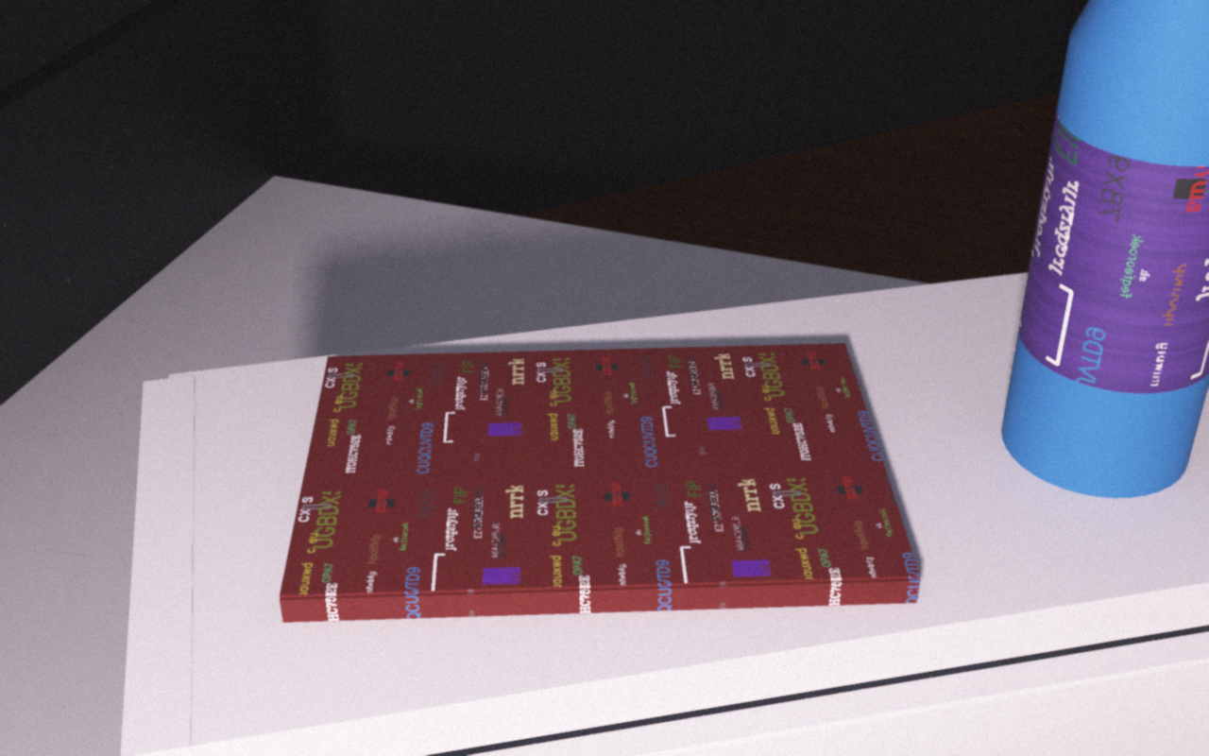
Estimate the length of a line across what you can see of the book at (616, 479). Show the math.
Real size ≈ 18.2 cm
Endpoints: (301, 489), (886, 471)
Apparent size = √((886 − 301)² + (489 − 471)²) = 585 px
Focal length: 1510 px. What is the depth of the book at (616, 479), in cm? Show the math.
Distance from the camera = focal length × real size / apparent size = 1510 × 18.2 / 585 = 47.0 cm
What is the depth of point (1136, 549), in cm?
45.7
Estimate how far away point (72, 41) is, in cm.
216.0
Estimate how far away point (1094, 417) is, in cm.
46.3
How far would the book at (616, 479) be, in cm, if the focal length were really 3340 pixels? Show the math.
Distance from the camera = focal length × real size / apparent size = 3340 × 18.2 / 585 = 103.9 cm
